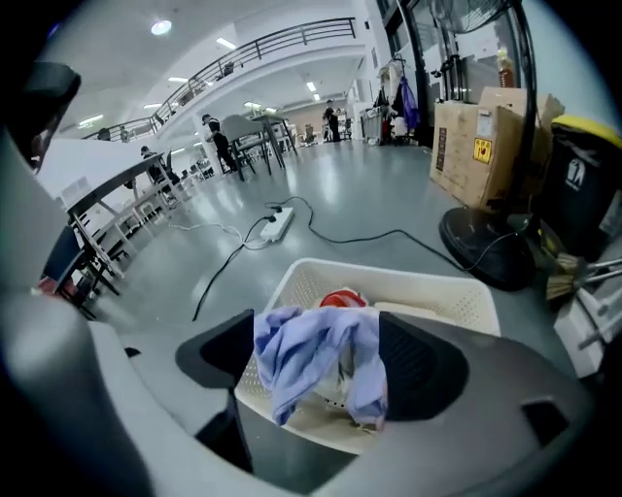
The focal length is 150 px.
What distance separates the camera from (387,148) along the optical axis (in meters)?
1.965

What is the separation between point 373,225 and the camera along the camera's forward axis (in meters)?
0.554

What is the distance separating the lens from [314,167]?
1533 millimetres

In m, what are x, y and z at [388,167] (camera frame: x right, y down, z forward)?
(0.648, -0.660, 1.117)

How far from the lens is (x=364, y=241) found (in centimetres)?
50.0

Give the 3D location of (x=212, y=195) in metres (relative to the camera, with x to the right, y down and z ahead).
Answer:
(-1.371, -0.649, 1.719)

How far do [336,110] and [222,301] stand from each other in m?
5.584

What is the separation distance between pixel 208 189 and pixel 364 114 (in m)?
3.686

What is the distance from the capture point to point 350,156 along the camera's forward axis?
170.2 centimetres

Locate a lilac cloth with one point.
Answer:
(312, 354)

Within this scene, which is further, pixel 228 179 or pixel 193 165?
pixel 193 165

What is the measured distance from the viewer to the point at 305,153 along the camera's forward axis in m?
2.765

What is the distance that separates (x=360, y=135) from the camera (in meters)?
3.532

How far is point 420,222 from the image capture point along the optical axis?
50.9 centimetres

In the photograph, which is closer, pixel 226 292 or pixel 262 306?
pixel 262 306

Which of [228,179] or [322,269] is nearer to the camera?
[322,269]

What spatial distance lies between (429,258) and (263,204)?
3.136ft

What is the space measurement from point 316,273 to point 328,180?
3.172ft
